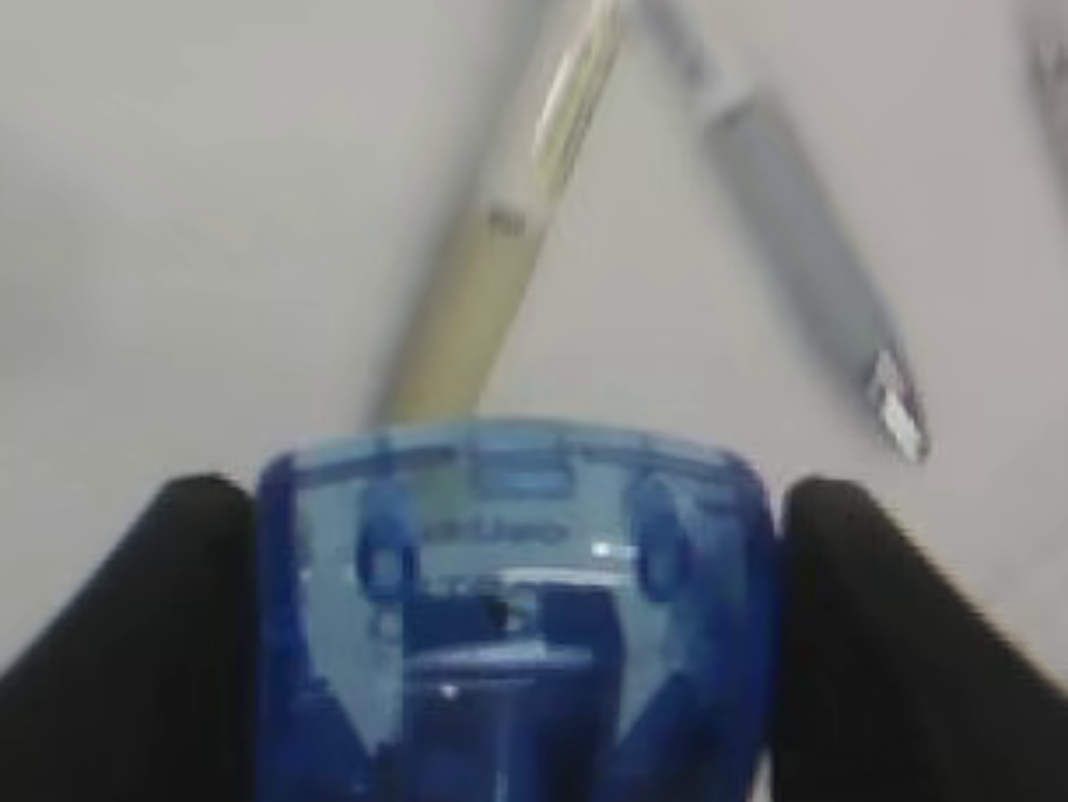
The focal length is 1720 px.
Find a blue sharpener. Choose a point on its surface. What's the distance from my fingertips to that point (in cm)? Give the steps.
Where the fingertips would meet: pixel (514, 606), depth ~ 12.0 cm
Blue sharpener: pixel (516, 611), depth ~ 11.1 cm
Ahead = object depth - fingertip depth = 11.1 - 12.0 = -0.9 cm
Right of the fingertips ~ 0.0 cm
Down from the fingertips ~ -0.2 cm
Straight-line distance = sqrt(ahead**2 + right**2 + down**2) = sqrt((-0.9)**2 + 0.0**2 + (-0.2)**2) = 0.9 cm
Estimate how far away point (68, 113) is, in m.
0.24
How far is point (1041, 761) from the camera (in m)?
0.08
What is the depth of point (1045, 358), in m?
0.26
